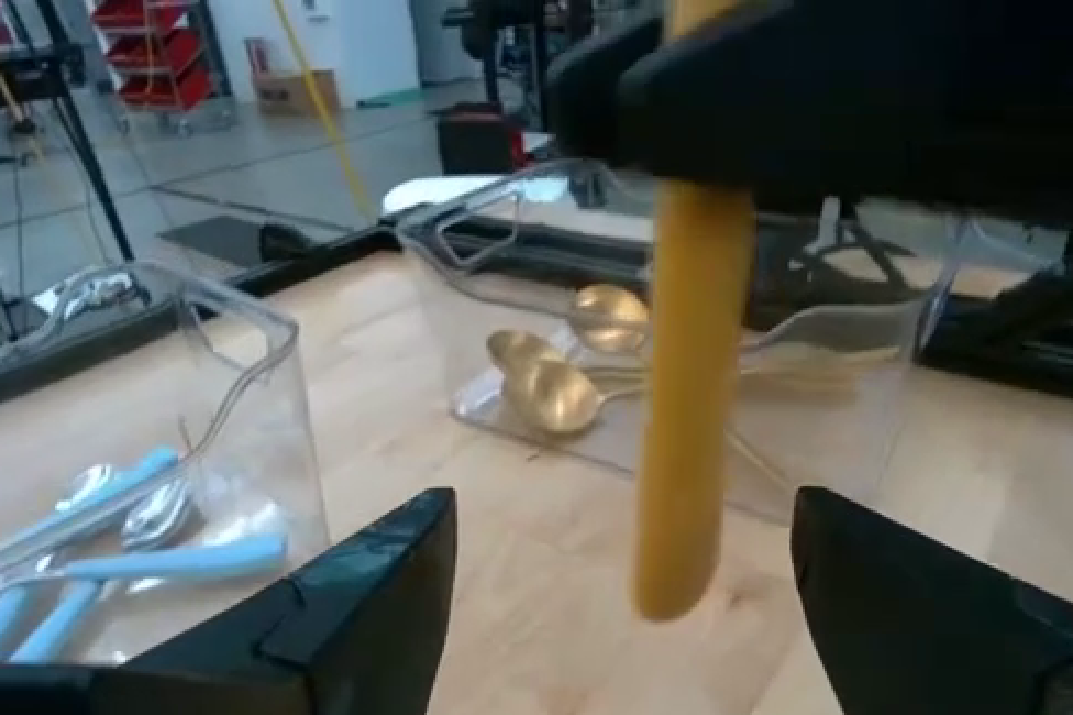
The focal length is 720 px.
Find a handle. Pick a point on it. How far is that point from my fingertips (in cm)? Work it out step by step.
Where the fingertips would meet: at (619, 527), depth: about 11.0 cm
Handle: at (247, 557), depth: about 30.7 cm
Forward = object depth - fingertip depth = 30.7 - 11.0 = 19.7 cm
Right of the fingertips: about -14.3 cm
Down from the fingertips: about 4.8 cm
Total distance = sqrt(forward^2 + right^2 + down^2) = sqrt(19.7^2 + (-14.3)^2 + 4.8^2) = 24.8 cm
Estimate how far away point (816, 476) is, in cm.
33.7
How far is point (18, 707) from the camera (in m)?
0.035
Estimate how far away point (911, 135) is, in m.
0.090
